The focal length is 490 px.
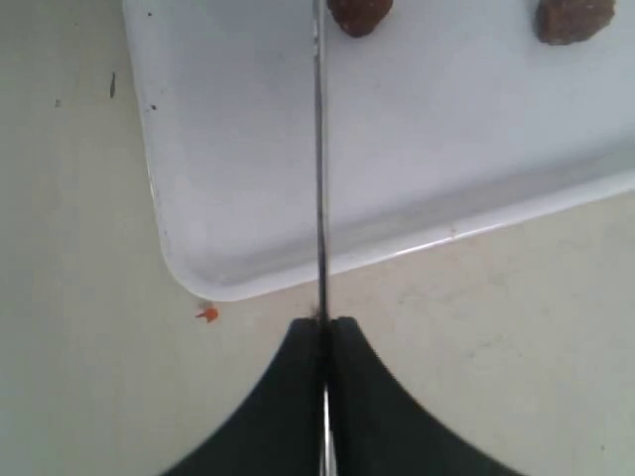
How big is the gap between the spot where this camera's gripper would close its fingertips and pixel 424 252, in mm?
81

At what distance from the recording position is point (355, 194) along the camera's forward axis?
7.75 inches

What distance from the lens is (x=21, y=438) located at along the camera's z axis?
0.697 ft

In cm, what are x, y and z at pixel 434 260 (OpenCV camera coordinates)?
(4.5, 1.6, 18.6)

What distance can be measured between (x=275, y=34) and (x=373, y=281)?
0.12 meters

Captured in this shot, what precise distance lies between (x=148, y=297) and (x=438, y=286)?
0.12 m

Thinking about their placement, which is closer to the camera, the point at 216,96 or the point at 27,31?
the point at 216,96

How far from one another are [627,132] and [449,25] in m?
0.08

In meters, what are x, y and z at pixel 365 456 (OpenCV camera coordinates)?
(0.006, 0.031, 0.064)

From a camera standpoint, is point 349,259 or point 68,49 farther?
point 68,49

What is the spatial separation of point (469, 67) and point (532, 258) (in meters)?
0.08

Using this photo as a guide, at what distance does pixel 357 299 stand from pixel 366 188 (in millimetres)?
44

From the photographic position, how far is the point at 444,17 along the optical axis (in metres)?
0.20

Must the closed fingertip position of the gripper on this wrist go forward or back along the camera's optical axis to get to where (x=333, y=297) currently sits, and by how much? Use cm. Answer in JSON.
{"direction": "forward", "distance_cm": 7.2}

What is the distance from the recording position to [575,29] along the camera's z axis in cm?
17.6

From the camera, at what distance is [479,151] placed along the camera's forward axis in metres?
0.19

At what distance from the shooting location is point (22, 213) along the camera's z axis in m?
0.24

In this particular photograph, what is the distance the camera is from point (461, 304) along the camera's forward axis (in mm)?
180

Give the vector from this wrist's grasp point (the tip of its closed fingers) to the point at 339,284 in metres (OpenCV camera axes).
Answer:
(0.008, -0.008, 0.073)

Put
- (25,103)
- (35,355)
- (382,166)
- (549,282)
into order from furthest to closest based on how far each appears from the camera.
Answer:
1. (25,103)
2. (35,355)
3. (382,166)
4. (549,282)

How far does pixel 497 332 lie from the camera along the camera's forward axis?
17.5 cm

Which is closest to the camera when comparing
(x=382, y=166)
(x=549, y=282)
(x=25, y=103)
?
(x=549, y=282)

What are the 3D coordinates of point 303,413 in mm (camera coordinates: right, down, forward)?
(-2, 31, 77)

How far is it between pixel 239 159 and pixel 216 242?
1.48 inches

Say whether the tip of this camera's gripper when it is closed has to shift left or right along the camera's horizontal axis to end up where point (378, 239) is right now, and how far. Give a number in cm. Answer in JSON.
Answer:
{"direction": "right", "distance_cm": 2.3}

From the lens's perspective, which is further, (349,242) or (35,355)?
(35,355)

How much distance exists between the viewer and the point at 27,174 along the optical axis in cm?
24.3
